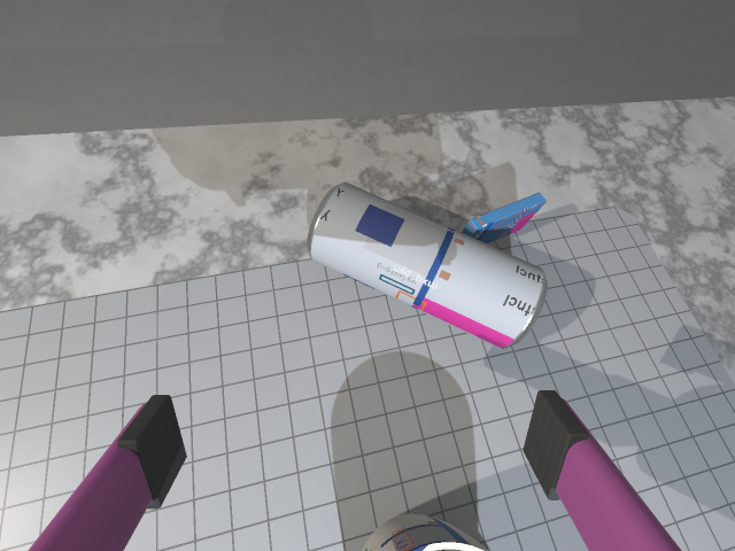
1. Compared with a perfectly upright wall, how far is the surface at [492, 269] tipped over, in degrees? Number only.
89
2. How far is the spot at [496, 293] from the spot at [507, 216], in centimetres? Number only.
6.2
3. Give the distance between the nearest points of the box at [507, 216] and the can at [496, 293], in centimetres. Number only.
0.5
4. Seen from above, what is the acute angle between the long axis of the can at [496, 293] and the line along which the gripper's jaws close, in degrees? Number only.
26
